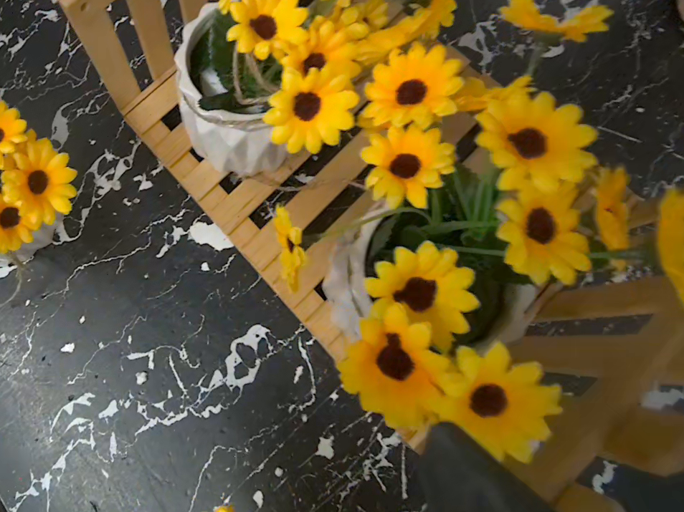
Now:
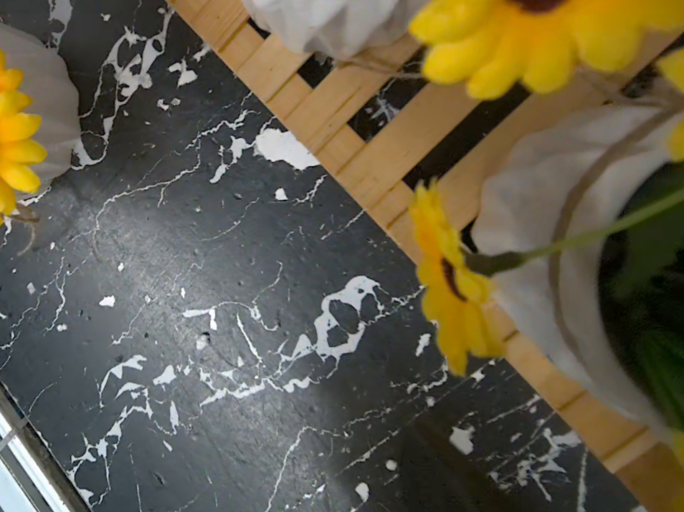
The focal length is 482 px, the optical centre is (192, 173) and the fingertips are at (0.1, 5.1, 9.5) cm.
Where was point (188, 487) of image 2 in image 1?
[119, 511]
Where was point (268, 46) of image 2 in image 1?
[202, 166]
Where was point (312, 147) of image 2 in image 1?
[226, 232]
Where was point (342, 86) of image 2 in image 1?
[246, 192]
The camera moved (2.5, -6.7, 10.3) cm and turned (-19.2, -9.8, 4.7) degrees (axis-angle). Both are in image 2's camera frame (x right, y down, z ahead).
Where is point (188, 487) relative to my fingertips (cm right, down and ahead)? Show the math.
Same point in image 1: (119, 511)
Lens distortion: small
Corrected for the turn = (119, 511) rotated by (19.2, 9.8, -4.7) degrees = (225, 309)
Shift in y = 309 − 487 = -178 px
Pixels from centre = 309 − 173 = 136 px
Depth = (focal length × move down − pixels from centre × move ahead) ÷ shift = (482 × (-6.7) − 136 × 10.3) ÷ (-178) = (-3229.4 − 1400.8) ÷ (-178) = -4630.2 ÷ (-178) = 26.0 cm
Right of the camera ≈ -0.2 cm
Down from the camera ≈ 15.8 cm
From the fingertips = (right, down, depth) − fingertips = (-0.2, 15.8, 26.0) − (0.1, 5.1, 9.5) = (-0.3, 10.7, 16.5) cm
Between the fingers? no
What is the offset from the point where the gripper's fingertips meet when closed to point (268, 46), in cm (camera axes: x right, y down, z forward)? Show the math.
Same point in image 1: (202, 166)
Lens distortion: small, but non-square pixels can throw off triangulation
Depth ≈ 21.7 cm
Right of the camera ≈ 3.4 cm
Down from the camera ≈ -5.4 cm
From the fingertips = (right, down, depth) − fingertips = (3.4, -5.4, 21.7) − (0.1, 5.1, 9.5) = (3.3, -10.5, 12.2) cm
Between the fingers? no
